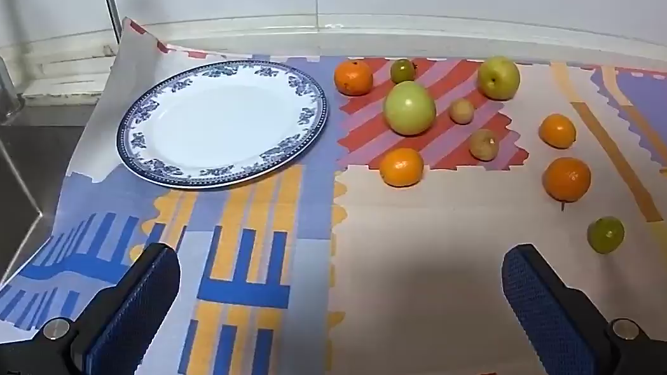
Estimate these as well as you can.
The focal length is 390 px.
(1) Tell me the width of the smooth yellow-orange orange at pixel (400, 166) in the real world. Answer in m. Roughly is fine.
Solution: 0.04 metres.
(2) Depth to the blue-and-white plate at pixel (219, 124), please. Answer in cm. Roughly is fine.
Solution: 39 centimetres.
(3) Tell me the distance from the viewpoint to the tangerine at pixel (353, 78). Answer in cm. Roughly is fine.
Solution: 42 centimetres.
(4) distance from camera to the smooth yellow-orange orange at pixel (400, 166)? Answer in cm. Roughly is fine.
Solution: 31 centimetres.
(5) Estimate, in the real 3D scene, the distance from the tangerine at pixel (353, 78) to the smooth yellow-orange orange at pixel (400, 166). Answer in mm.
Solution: 141 millimetres.
